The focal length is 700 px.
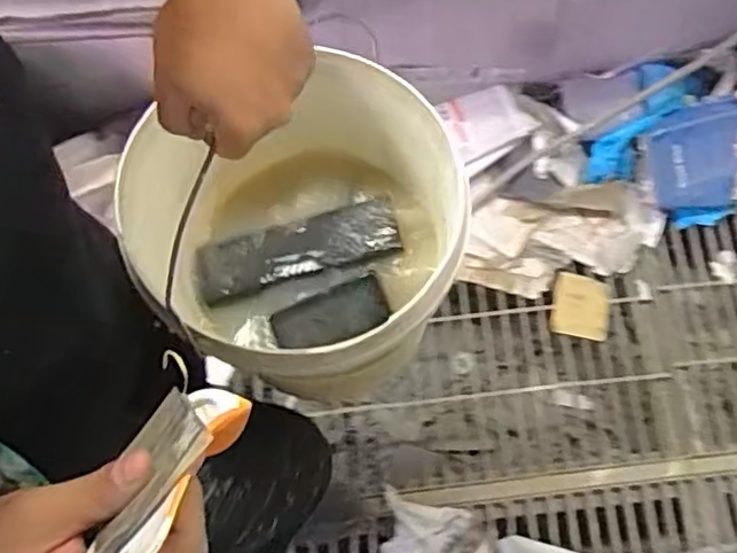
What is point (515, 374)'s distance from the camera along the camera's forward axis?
1.663m

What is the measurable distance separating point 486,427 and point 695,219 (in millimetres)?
676

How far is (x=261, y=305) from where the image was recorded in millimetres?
783

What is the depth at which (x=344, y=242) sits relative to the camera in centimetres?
78.4

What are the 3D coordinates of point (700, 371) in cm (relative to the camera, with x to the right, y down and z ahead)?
(80.8, 23.1, 163.5)

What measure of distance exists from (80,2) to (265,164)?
57.3 centimetres

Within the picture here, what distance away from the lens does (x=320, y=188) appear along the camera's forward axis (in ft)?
2.742

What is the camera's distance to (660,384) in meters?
1.441

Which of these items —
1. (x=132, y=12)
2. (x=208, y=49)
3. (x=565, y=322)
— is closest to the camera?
(x=208, y=49)

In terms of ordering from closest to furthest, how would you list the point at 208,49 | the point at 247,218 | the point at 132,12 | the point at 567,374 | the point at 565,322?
the point at 208,49
the point at 247,218
the point at 132,12
the point at 565,322
the point at 567,374

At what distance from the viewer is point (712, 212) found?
151.2 cm

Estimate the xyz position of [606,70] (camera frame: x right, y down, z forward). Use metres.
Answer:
(0.539, -0.466, 1.543)

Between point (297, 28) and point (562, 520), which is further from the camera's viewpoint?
point (562, 520)

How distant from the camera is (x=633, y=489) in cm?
135.7

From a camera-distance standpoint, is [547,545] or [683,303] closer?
[547,545]

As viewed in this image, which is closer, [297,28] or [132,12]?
[297,28]

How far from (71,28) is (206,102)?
0.982 m

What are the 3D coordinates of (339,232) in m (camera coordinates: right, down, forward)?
(-0.031, -0.049, 0.788)

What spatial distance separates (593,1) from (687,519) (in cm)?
105.6

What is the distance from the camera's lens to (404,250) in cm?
77.9

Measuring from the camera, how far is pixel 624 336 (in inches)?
66.29

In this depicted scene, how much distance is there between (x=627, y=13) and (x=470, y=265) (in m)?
0.611

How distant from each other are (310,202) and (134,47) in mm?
738
